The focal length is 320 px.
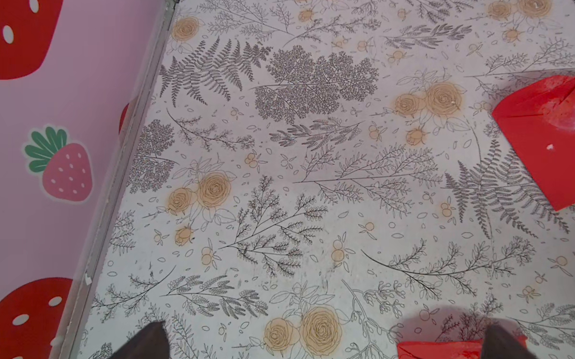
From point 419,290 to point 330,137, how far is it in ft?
0.553

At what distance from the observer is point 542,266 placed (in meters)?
0.260

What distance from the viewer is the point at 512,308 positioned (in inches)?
10.20

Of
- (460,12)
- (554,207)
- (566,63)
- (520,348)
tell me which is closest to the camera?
(520,348)

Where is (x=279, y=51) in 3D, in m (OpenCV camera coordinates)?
(-0.008, -0.153, 0.402)

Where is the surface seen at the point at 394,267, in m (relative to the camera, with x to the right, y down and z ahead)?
(0.101, 0.077, 0.291)

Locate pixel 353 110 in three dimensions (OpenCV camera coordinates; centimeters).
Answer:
(7.6, -7.3, 35.1)

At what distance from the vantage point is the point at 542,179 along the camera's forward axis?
275mm

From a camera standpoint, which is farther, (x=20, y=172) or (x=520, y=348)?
(x=20, y=172)

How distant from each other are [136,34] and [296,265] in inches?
14.31

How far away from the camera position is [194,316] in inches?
12.84

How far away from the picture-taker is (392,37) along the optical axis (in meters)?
0.366

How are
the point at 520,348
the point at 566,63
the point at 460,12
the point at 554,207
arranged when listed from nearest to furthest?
1. the point at 520,348
2. the point at 554,207
3. the point at 566,63
4. the point at 460,12

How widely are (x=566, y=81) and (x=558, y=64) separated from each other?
3.8 centimetres

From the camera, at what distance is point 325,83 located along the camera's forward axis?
371 mm

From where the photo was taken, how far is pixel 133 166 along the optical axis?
15.95 inches

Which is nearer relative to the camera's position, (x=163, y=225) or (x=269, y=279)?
(x=269, y=279)

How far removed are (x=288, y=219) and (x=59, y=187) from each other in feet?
0.801

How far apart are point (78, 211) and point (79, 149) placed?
64mm

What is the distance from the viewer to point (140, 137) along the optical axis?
416 mm

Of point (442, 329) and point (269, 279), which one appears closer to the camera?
point (442, 329)

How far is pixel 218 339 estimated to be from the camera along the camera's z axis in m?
0.313

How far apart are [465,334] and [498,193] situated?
0.405 ft
